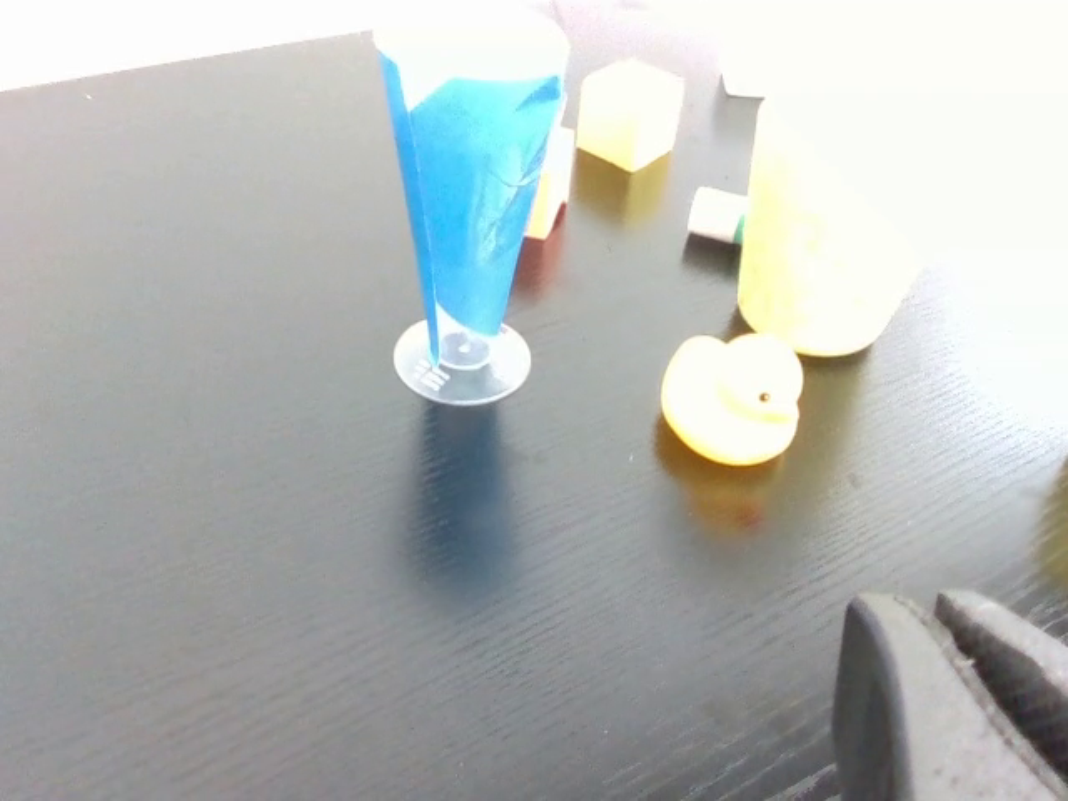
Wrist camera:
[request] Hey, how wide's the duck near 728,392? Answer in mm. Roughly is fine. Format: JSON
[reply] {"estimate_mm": 49}
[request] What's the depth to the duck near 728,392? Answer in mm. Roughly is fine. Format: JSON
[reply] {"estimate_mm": 353}
